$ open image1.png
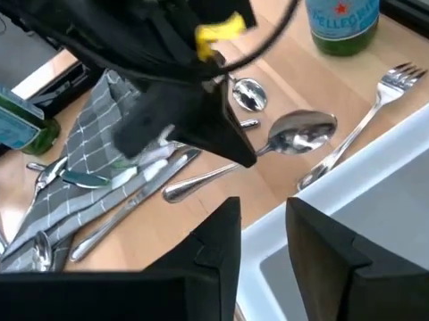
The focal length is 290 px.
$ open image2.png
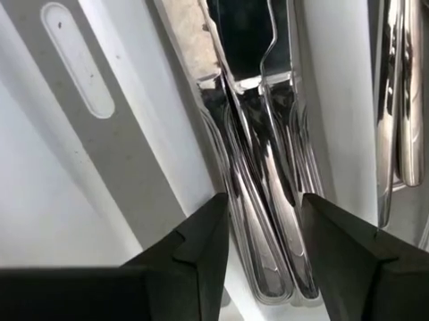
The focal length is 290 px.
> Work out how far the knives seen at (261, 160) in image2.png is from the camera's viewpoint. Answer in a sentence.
I'd estimate 109 mm.
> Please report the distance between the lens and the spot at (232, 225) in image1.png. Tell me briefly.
Depth: 77 mm.
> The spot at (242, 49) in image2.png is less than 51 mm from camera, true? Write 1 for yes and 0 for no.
0
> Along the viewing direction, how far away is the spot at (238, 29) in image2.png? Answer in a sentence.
I'd say 91 mm.
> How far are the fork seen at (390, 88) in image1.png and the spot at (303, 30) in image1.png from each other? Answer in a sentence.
It's about 162 mm.
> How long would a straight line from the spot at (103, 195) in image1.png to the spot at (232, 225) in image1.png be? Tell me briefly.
~364 mm
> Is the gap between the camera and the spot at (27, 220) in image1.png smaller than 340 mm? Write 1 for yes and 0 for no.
0
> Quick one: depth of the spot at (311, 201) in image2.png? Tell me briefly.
Approximately 96 mm.
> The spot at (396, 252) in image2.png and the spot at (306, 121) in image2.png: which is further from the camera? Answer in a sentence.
The spot at (306, 121) in image2.png is deeper.
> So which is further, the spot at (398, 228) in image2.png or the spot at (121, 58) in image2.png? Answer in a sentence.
It's the spot at (398, 228) in image2.png.
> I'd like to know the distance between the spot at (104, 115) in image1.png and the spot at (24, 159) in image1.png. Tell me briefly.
190 mm or so.
